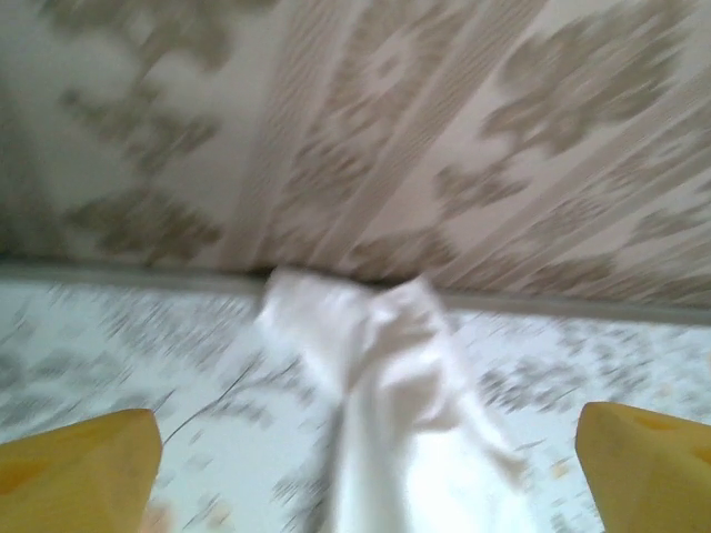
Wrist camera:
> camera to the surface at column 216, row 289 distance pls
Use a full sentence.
The z-distance from the camera to the surface at column 216, row 289 is 23.7 centimetres.
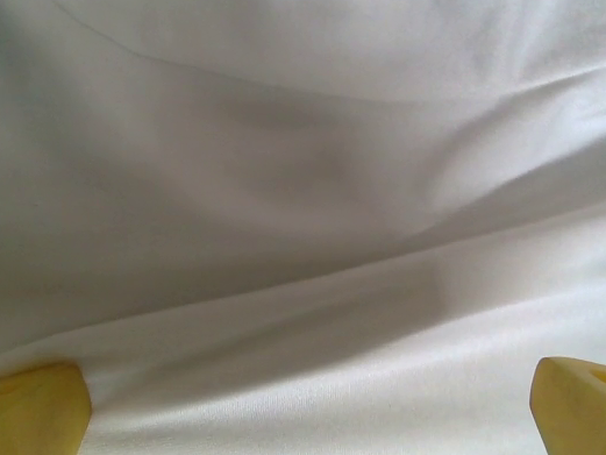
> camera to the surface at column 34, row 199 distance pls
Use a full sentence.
The z-distance from the camera to the surface at column 34, row 199 is 9.1 centimetres.
